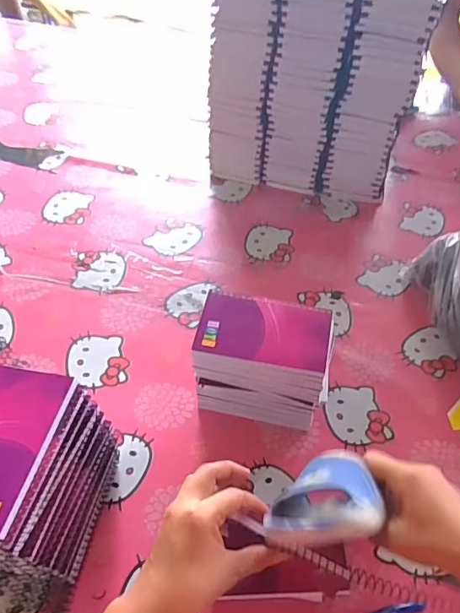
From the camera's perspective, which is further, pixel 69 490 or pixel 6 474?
pixel 69 490

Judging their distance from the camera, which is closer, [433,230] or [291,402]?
[291,402]

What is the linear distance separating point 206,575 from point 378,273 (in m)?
0.512

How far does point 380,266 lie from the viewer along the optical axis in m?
0.714

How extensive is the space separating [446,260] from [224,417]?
0.363 meters

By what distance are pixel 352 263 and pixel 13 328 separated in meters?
0.479

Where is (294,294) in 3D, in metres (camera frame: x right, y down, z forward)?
(0.090, -0.014, 0.669)

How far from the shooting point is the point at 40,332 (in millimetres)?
623

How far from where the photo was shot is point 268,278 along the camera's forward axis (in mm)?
694

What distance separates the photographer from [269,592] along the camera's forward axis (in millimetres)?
402

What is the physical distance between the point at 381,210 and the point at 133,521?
61.8cm

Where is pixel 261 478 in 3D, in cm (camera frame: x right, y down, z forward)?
(3.3, 18.4, 48.6)

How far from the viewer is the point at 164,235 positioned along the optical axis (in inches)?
29.70

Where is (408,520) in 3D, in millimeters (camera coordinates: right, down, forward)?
(134, 161, 332)

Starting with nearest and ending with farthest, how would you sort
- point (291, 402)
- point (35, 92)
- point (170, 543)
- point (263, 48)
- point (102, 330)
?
point (170, 543) < point (291, 402) < point (102, 330) < point (263, 48) < point (35, 92)

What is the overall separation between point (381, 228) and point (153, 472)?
20.80 inches

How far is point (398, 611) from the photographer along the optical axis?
0.384 metres

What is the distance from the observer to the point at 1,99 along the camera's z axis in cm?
103.6

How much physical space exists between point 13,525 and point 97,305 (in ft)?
1.219

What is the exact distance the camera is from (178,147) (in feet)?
3.018

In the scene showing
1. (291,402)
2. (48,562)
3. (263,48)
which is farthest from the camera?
(263,48)

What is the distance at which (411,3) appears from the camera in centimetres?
62.4
